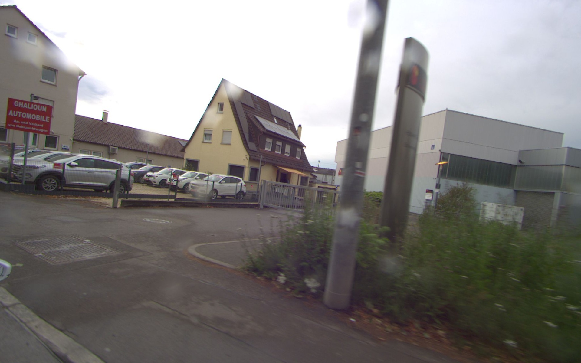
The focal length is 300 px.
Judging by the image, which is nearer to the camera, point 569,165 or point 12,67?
point 12,67

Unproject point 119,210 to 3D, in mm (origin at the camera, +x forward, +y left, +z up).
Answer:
(9946, 5722, -679)

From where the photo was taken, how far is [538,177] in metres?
34.6

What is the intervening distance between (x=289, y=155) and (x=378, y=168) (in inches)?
866

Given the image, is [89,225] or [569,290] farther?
[89,225]

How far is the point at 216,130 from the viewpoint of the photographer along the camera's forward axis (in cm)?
2892

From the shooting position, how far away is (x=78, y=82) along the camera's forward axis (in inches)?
1168

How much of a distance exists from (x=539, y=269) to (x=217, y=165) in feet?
88.2

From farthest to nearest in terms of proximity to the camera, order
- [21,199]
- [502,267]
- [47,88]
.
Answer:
1. [47,88]
2. [21,199]
3. [502,267]

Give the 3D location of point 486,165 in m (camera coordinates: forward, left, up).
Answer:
(36.36, -23.69, 2.90)

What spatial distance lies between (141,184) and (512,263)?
24.1 meters

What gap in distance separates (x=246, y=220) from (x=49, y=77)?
3121 centimetres

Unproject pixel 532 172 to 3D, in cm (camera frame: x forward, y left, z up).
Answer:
(3526, -2846, 197)

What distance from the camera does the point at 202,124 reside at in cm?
2990

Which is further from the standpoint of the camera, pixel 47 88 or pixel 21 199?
pixel 47 88

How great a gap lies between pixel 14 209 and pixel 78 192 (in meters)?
6.26

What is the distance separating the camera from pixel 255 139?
28.8 meters

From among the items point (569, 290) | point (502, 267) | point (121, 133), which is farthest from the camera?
point (121, 133)

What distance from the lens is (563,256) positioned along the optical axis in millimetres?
3933

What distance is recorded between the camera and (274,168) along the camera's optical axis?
99.1 ft

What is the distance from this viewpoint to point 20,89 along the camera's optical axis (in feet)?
85.1

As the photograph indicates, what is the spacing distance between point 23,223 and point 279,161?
81.2ft

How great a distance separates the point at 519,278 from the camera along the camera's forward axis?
3.95 metres
